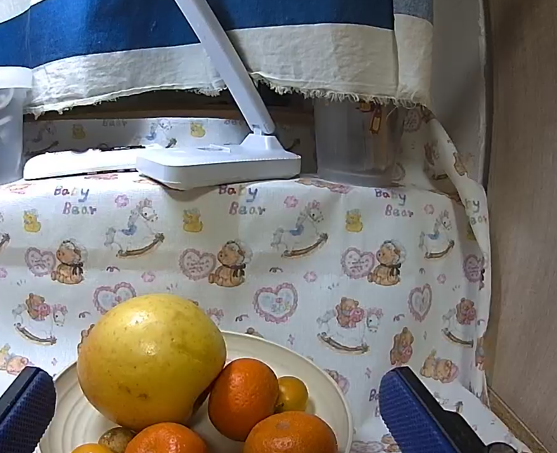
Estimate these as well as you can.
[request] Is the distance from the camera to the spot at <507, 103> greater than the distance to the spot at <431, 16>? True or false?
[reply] true
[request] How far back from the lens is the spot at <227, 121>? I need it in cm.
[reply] 40.1
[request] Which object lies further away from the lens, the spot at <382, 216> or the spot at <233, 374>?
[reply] spot at <382, 216>
